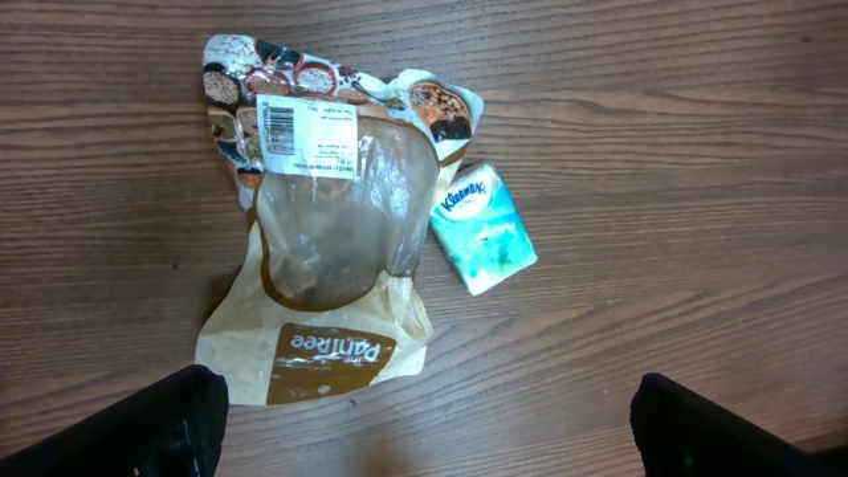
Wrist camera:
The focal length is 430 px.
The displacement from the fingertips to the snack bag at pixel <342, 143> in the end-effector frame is 43 mm left, 19 mm up and 149 mm forward.
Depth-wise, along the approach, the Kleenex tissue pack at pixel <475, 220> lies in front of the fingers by 180 mm.
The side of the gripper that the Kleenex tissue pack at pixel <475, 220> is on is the right.
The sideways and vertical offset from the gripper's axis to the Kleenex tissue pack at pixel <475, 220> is 31 mm right and 37 mm down.
